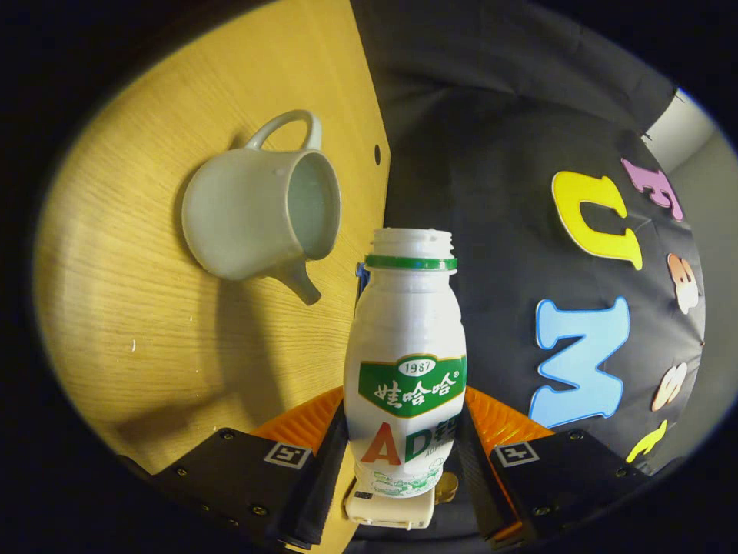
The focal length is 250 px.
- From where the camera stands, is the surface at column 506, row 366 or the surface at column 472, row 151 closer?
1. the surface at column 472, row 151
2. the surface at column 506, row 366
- 2
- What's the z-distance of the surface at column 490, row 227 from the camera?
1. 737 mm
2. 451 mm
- 2
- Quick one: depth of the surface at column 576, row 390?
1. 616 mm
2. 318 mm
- 2
